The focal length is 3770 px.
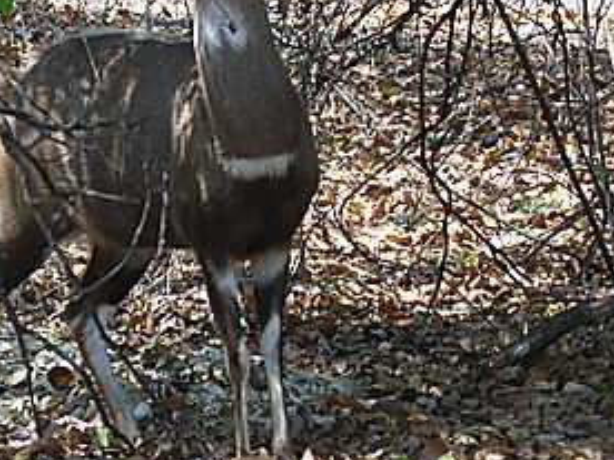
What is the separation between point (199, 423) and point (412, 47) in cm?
807

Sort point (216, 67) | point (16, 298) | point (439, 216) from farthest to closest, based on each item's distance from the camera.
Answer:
point (439, 216) → point (16, 298) → point (216, 67)

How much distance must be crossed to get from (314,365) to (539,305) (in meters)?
1.54

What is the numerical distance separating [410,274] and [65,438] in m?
3.86

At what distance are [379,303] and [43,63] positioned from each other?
3.21 meters

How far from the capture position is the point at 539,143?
21064 mm

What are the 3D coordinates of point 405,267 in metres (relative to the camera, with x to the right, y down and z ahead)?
(0.45, 0.17, 16.98)

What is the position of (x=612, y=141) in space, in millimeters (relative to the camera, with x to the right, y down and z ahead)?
(1706, -496, 21074)

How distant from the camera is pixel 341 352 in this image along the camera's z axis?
50.2 feet

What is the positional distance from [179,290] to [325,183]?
2950 millimetres

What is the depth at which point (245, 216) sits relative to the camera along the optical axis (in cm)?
1215

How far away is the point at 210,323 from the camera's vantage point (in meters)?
16.0

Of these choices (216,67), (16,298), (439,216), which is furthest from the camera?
(439,216)

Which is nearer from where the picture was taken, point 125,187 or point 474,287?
point 125,187

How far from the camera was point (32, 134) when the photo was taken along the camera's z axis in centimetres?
1360

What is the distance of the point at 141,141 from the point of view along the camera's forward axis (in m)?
12.9

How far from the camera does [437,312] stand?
53.0 ft

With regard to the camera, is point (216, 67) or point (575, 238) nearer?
point (216, 67)

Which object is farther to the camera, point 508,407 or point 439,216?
point 439,216

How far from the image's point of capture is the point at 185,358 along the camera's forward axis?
15.2 meters

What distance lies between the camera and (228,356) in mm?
12703

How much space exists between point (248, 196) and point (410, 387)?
245cm

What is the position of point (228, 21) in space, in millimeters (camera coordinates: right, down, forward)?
(-250, -662, 11924)
